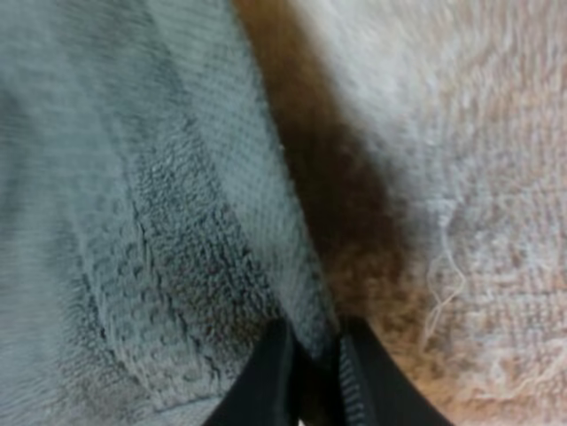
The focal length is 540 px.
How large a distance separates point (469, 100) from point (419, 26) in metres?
0.020

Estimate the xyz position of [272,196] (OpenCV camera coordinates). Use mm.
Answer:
(-4, -6, 124)

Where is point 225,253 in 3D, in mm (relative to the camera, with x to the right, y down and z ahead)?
(-16, 8, 134)

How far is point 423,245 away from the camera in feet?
0.451

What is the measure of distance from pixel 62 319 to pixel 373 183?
0.311 ft

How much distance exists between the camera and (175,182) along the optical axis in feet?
0.443

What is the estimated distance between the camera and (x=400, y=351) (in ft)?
0.479

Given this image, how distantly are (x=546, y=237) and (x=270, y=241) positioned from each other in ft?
0.217

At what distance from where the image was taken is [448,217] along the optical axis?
134 mm

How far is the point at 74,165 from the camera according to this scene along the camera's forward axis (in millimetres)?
144

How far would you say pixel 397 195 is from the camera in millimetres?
136

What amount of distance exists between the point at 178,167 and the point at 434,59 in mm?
66

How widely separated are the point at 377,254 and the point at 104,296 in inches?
2.92

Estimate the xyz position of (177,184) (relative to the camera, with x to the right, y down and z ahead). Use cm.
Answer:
(-2.8, -0.9, 13.5)

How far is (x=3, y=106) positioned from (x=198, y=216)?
63mm

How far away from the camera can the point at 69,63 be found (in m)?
0.140

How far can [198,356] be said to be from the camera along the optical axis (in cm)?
14.3

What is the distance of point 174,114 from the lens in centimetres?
13.5
